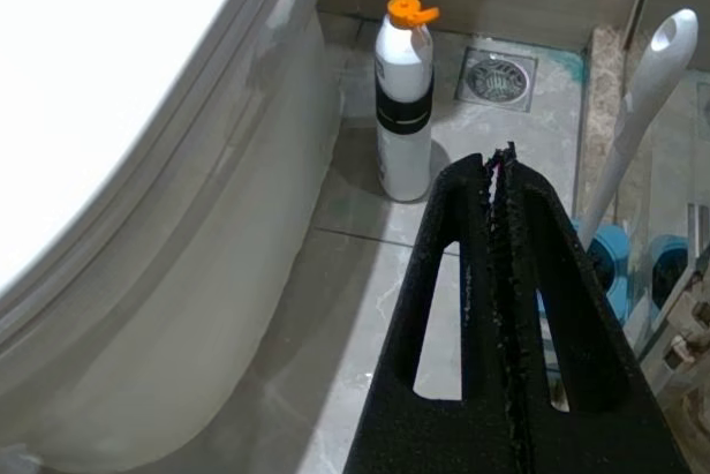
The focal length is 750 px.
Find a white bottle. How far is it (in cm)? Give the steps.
Location: (405, 42)
Edge pixels: (376, 96), (432, 99)
Size in the image = sqrt((432 - 376)^2 + (99 - 96)^2) = 56 px
Real size: about 5.6 cm
Distance from the camera = focal length * real size / size in the image = 750 * 5.6 / 56 = 75.0 cm
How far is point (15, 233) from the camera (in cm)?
34.8
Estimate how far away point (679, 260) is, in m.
0.52
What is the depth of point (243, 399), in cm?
76.5
